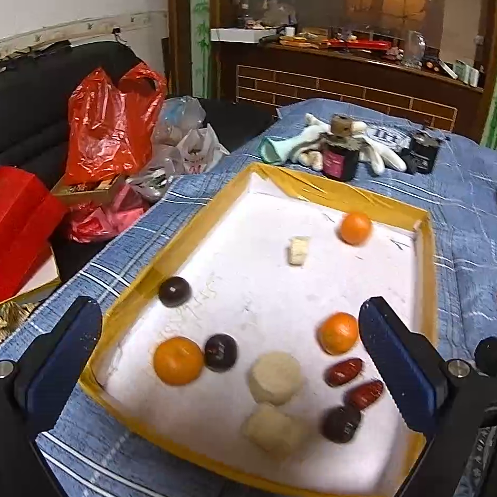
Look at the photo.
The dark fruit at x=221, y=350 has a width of 2.4 cm.
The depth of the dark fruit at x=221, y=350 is 21.2 cm.
